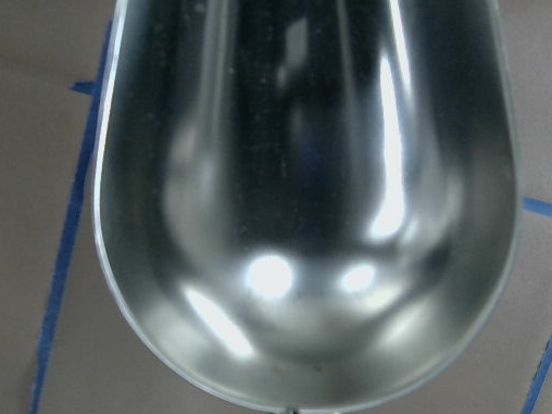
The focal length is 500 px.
Pixel (83,149) lies at roughly 33.9 centimeters from the camera.
Pixel (57,29) appears at a camera distance of 32.4 centimeters.
Pixel (485,87) appears at a camera distance of 15.3 centimeters.
Between pixel (417,149) and pixel (72,279), the nearer to the camera turns out to be pixel (417,149).
The depth of pixel (124,85) is 14.3 centimeters.
The depth of pixel (240,328) is 13.2 centimeters.
